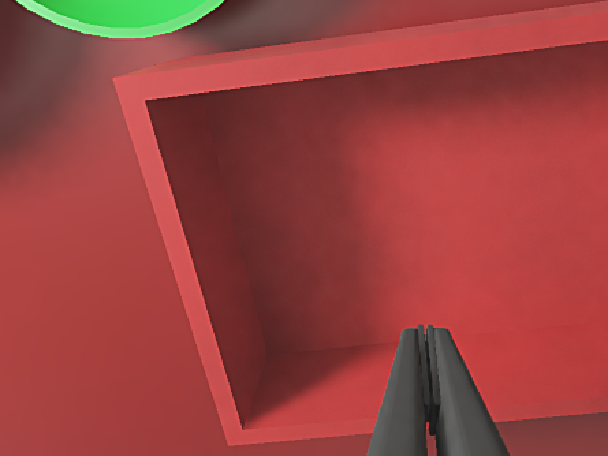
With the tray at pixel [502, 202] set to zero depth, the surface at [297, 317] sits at 1.4 inches.
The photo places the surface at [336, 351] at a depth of 9.2 inches.
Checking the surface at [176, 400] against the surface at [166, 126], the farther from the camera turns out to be the surface at [176, 400].
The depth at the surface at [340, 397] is 8.2 inches.
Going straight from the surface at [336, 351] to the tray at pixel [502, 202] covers 3.8 inches.
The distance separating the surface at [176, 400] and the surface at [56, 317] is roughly 2.6 inches.
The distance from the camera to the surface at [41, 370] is 10.6 inches.
